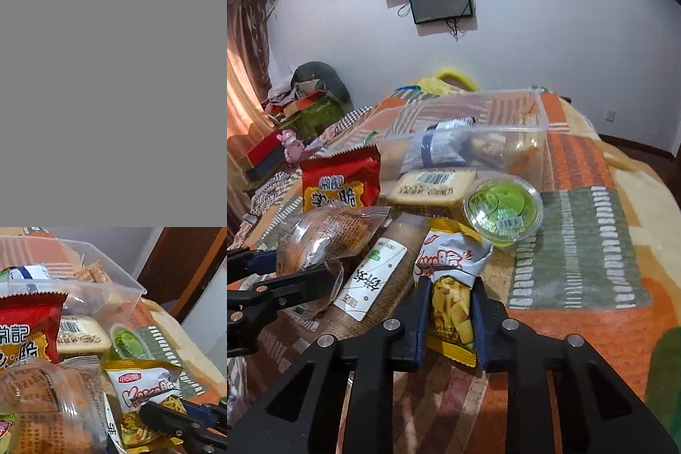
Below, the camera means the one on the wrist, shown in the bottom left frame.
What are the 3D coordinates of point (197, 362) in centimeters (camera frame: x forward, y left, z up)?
(32.3, -13.0, -2.7)

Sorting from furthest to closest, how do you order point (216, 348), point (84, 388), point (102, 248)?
point (102, 248)
point (216, 348)
point (84, 388)

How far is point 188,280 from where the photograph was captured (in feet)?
6.239

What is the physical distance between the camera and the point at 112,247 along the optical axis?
78.66 inches

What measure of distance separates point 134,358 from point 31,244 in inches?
8.54

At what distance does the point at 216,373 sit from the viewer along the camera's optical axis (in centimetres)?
34.3

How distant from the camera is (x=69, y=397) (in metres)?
0.100

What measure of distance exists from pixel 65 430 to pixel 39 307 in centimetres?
8.1

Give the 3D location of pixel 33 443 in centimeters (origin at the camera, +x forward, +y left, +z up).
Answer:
(8.4, 3.4, -4.5)

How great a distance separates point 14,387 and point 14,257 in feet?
0.835

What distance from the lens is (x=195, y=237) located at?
180.2 centimetres

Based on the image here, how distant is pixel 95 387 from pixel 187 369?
20.8 centimetres

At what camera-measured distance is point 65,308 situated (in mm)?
216

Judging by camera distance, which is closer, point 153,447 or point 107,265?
point 153,447

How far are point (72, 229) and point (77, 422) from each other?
1.829m

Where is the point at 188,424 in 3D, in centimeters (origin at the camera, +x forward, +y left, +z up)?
(13.5, -5.3, -5.2)

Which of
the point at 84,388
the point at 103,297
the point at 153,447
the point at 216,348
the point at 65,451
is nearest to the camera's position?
the point at 65,451

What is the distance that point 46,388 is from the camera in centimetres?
9.9

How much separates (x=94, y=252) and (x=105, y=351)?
0.616ft

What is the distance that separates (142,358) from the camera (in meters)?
0.224

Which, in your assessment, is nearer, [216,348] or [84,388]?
[84,388]

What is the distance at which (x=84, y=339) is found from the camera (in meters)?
0.196

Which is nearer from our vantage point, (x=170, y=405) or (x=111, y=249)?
(x=170, y=405)
